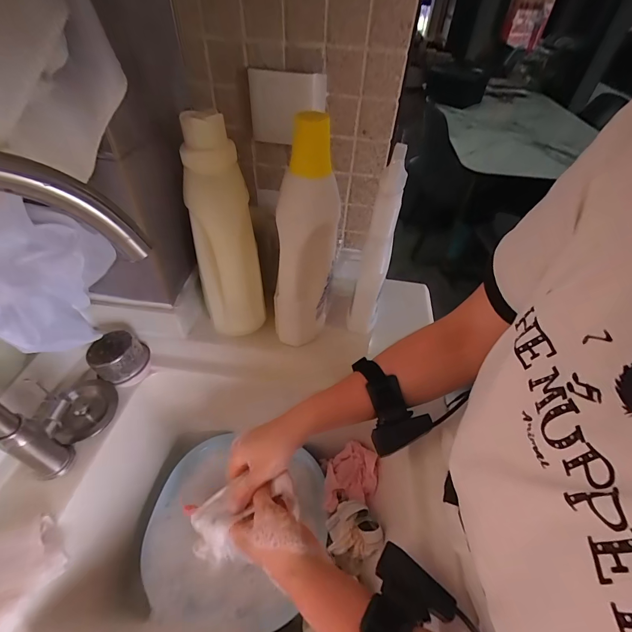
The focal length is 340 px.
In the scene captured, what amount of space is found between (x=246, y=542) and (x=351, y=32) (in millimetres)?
562

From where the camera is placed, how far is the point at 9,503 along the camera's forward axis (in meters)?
0.369

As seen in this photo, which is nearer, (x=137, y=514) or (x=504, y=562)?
(x=504, y=562)

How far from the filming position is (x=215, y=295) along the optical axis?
42.6 cm

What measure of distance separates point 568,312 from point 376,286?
0.936 ft

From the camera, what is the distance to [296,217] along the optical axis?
39.5 centimetres

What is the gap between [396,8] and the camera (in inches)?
14.58

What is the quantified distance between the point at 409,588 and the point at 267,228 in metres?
0.442

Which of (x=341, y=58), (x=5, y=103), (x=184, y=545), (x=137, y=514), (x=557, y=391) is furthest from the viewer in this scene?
(x=137, y=514)

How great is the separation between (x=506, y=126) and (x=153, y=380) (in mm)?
1986

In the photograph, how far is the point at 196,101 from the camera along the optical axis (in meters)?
0.459

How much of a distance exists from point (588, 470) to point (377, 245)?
12.65 inches

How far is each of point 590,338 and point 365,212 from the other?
0.410 meters

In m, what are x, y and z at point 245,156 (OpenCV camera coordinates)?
(-0.107, -0.242, 0.510)

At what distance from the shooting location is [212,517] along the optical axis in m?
0.364

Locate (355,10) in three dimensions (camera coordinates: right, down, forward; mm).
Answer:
(44, -342, 378)

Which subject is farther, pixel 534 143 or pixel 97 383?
pixel 534 143

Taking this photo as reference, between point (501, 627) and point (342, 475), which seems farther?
point (342, 475)

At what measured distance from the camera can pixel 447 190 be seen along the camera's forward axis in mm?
1924

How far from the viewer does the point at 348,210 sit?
0.551 m

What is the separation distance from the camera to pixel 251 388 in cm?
49.3

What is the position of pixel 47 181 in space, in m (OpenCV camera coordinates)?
(-0.168, -0.084, 0.211)

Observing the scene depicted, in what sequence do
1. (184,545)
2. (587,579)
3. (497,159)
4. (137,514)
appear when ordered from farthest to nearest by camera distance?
(497,159) > (137,514) > (184,545) > (587,579)
